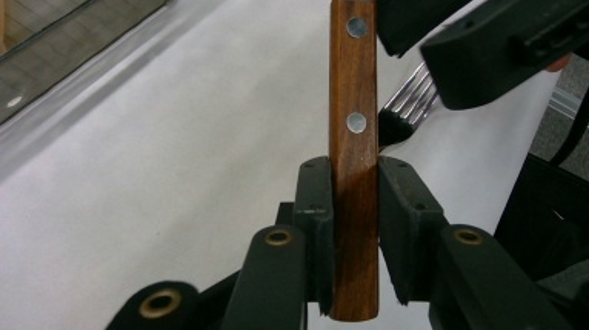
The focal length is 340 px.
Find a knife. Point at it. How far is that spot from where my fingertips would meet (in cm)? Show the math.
Where the fingertips would meet: pixel (354, 183), depth ≈ 11.4 cm
Knife: pixel (354, 154), depth ≈ 9.0 cm
Forward = object depth - fingertip depth = 9.0 - 11.4 = -2.4 cm
Right of the fingertips ≈ -0.2 cm
Down from the fingertips ≈ -0.9 cm
Total distance = √(forward² + right² + down²) = √((-2.4)² + (-0.2)² + (-0.9)²) = 2.6 cm
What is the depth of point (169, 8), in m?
0.218
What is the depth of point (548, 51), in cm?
8.0
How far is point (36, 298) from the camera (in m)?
0.144
